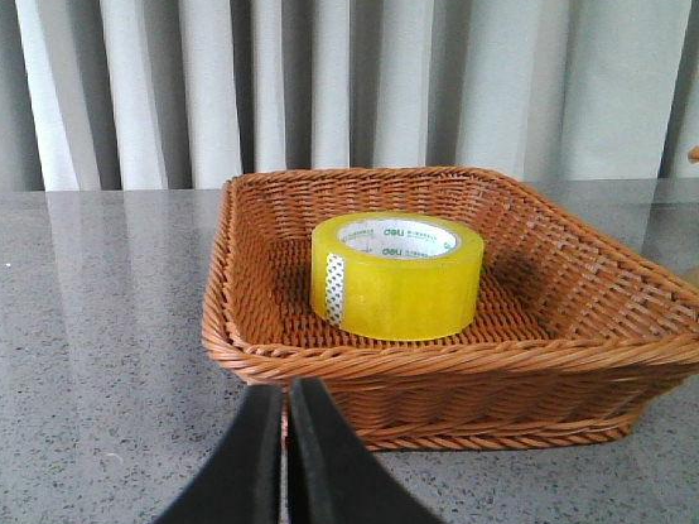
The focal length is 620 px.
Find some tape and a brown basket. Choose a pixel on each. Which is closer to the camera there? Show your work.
Tape: pixel (394, 274), depth: about 36.2 cm
Brown basket: pixel (540, 379), depth: about 26.8 cm
Compare the depths: 26.8 < 36.2
Answer: brown basket
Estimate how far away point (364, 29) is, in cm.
72.7
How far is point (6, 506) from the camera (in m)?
0.27
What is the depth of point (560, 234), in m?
0.42
